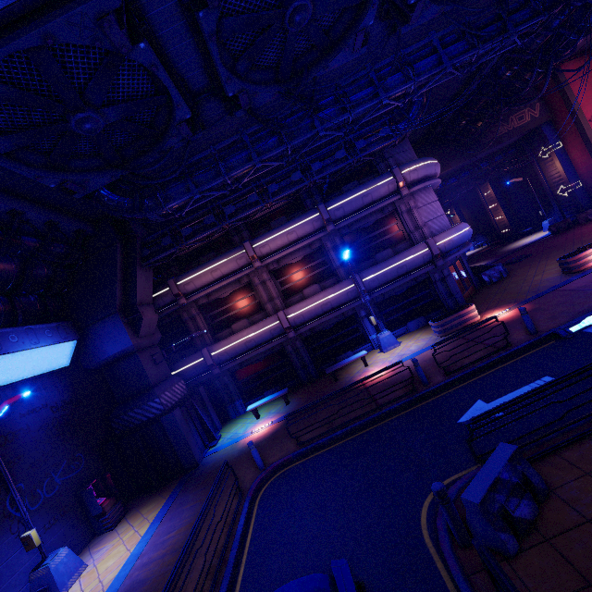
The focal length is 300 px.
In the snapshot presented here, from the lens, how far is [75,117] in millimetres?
7484

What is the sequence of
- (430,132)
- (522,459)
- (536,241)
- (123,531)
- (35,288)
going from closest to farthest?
(522,459) → (123,531) → (35,288) → (430,132) → (536,241)

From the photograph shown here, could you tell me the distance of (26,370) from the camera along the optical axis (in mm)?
11977

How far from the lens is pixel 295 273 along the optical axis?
18.8 m

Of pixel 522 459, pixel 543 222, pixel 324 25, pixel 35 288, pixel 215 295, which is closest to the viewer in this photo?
pixel 522 459

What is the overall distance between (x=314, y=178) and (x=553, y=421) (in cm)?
1317

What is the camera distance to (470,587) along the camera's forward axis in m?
4.42

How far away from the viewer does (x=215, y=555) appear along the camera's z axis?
25.0 ft

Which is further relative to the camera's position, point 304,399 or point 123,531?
point 304,399

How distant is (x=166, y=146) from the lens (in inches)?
389

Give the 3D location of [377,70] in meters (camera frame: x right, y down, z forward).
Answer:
(3.03, -8.34, 10.96)

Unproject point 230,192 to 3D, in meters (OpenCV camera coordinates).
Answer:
(-4.06, -6.41, 18.41)

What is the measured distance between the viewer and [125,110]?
807 centimetres

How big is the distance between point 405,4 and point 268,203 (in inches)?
348

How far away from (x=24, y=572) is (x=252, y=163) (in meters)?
15.2

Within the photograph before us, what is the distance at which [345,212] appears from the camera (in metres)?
17.7

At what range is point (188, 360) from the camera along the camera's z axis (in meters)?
17.9

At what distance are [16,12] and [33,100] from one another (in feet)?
6.71

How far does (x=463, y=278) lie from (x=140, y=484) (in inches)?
860

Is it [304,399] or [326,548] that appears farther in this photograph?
[304,399]

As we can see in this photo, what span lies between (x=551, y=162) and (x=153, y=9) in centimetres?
3364

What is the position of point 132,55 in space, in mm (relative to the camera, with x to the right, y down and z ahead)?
(-3633, -5361, 6586)
